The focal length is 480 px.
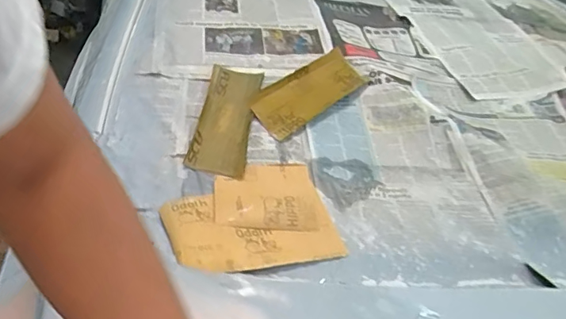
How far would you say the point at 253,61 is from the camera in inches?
34.39

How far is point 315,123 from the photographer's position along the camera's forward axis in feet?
2.633

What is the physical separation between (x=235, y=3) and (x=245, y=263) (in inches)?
23.59

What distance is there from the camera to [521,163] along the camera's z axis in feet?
2.589

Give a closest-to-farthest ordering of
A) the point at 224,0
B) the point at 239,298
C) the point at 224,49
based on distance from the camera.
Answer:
the point at 239,298
the point at 224,49
the point at 224,0

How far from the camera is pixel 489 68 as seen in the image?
100.8 centimetres

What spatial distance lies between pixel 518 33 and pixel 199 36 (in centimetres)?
75.5

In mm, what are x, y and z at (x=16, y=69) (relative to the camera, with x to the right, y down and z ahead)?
(-152, -51, 260)

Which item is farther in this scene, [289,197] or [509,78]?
[509,78]

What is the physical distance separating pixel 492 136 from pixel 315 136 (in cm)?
31.7

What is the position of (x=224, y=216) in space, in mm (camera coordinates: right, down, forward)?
(-80, 77, 654)

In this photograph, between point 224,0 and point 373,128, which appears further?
point 224,0

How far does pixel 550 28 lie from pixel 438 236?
855 millimetres

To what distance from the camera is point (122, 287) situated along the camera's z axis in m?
0.311

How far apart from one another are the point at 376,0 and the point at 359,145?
1.546ft

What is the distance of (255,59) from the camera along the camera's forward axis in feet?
2.872

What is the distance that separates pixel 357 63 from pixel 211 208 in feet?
1.330

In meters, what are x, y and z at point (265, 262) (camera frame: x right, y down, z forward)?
(-0.023, 0.128, 0.604)

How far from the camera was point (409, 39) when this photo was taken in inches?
40.35

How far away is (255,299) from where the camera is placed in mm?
526

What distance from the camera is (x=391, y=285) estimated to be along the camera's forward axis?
61.7 cm

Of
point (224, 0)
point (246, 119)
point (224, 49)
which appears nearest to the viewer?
point (246, 119)
